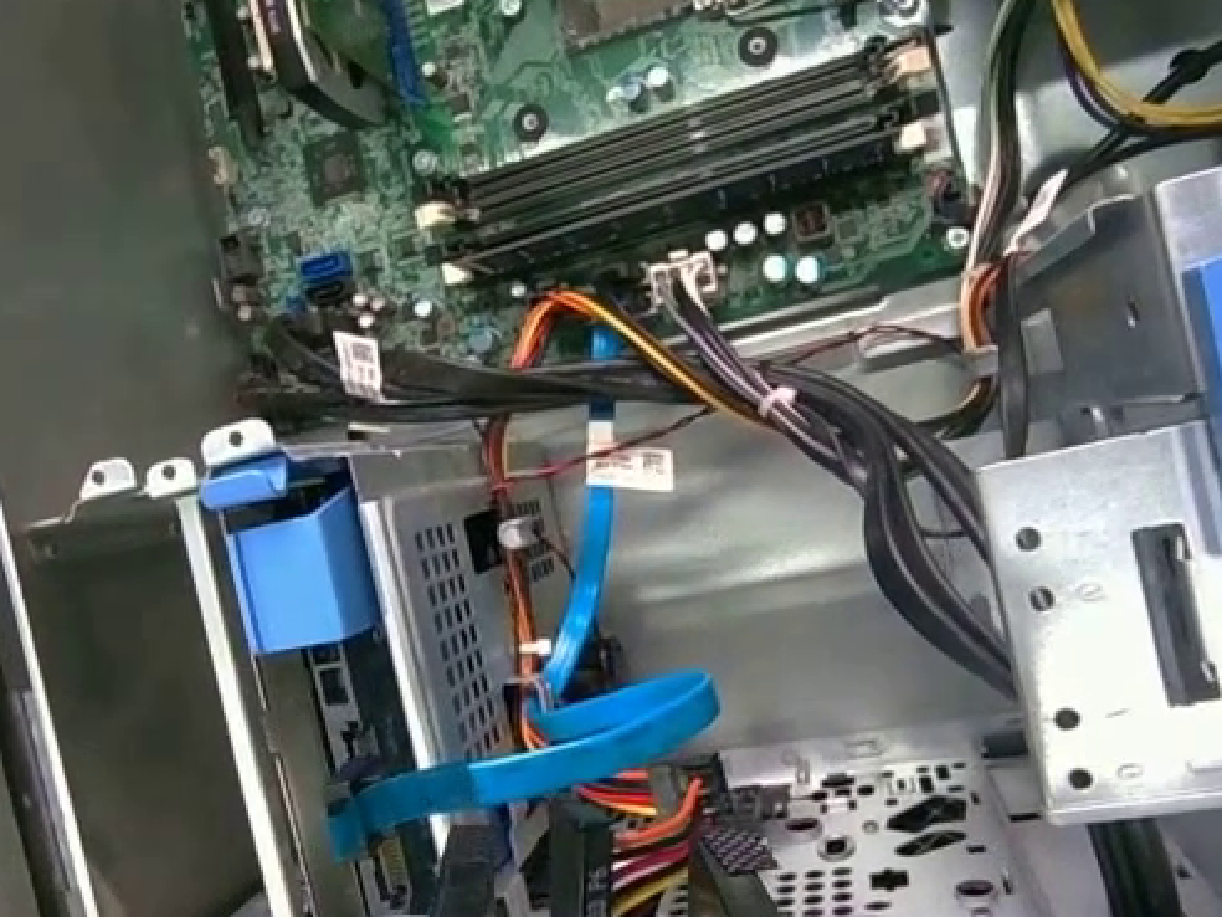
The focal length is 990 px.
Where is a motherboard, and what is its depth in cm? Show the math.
Position in the image: (485, 95)
Edges: (207, 123), (945, 123)
Apparent span = 945 - 207 = 738 px
Actual span: about 25.3 cm
Distance from the camera = focal length * actual span / apparent span = 990 * 25.3 / 738 = 33.9 cm
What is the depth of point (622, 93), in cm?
31.6
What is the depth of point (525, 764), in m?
0.165
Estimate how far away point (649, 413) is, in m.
0.283
